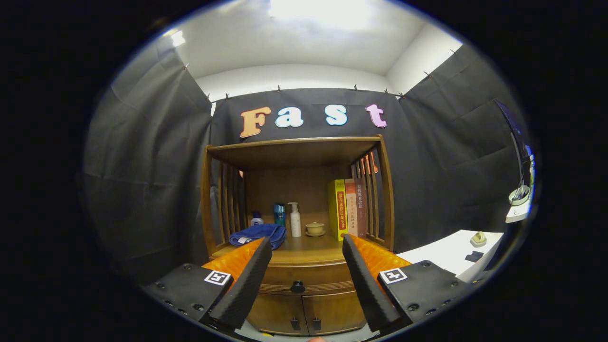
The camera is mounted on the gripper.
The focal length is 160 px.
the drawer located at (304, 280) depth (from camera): 36.3 cm.
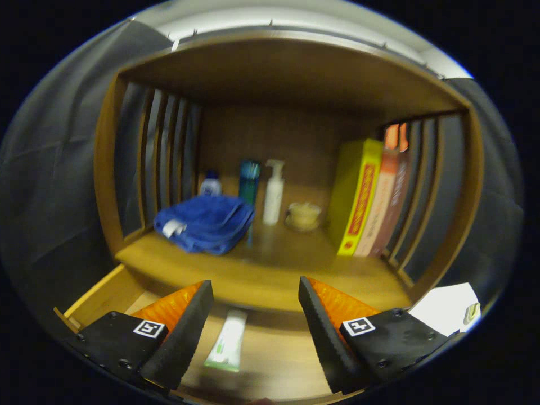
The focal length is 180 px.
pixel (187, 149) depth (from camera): 47.3 cm.
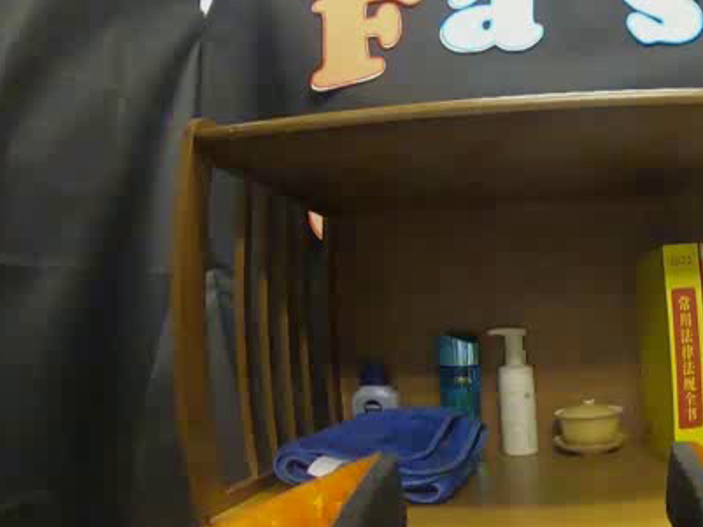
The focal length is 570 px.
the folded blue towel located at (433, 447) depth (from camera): 55.9 cm.
